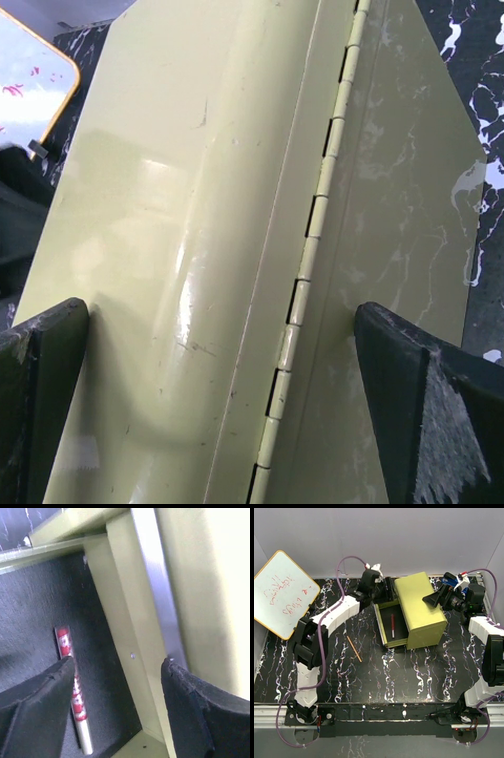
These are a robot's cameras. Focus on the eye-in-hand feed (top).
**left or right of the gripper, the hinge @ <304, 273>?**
Right

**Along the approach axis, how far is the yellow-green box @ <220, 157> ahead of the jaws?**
0.014 m

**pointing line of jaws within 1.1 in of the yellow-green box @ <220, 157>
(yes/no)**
No

